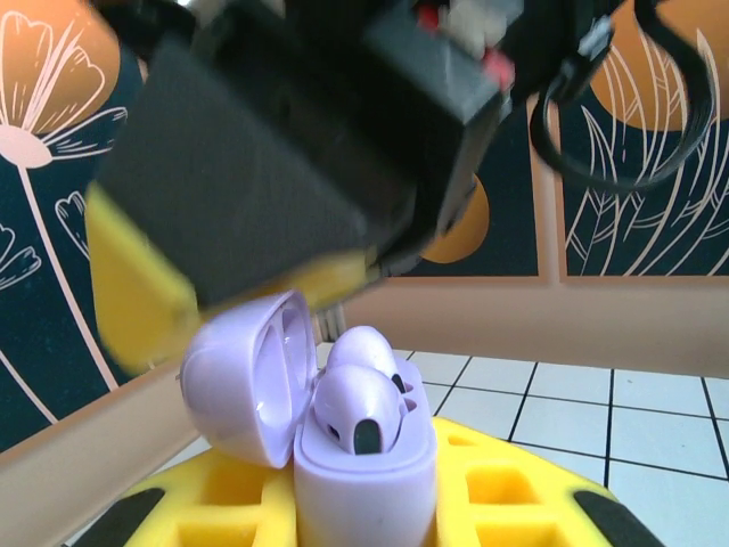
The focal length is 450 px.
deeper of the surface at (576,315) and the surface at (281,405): surface at (576,315)
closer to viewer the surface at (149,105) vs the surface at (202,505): surface at (202,505)
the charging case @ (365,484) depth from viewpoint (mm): 58
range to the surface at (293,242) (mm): 82
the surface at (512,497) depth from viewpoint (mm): 72
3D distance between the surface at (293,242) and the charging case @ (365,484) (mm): 43
